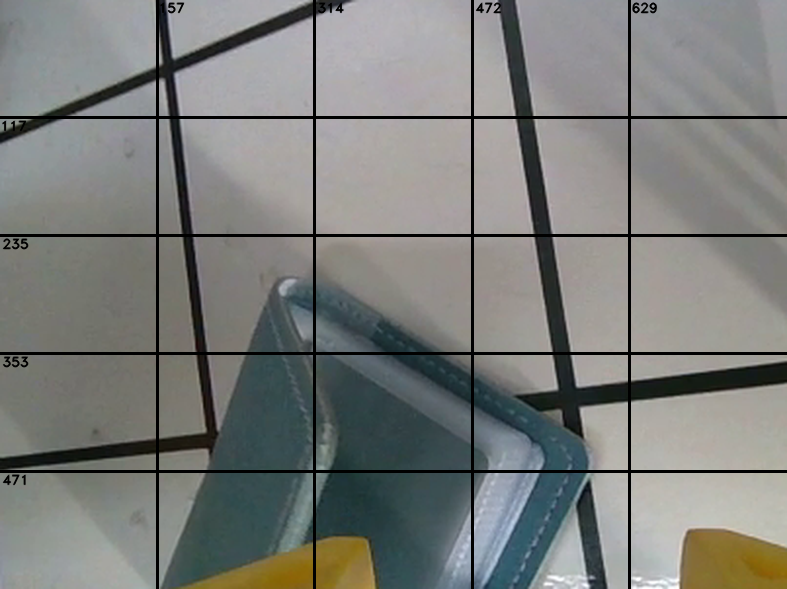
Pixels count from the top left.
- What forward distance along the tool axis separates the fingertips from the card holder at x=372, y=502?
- 6.2 cm
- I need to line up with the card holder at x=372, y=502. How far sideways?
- 3.2 cm left
